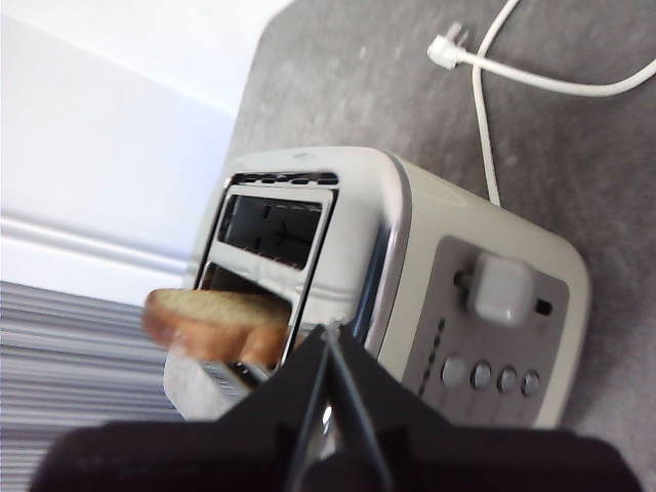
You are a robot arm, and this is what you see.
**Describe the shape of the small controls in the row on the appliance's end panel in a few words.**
Small and round

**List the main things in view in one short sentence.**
A cream toaster with a slice of bread in it, a white power cord with a plug, a grey surface and a dark gripper are in view.

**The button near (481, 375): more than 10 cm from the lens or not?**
yes

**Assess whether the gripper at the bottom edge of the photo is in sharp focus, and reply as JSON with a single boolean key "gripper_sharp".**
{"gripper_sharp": false}

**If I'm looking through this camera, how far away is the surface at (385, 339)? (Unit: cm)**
roughly 19.4 cm

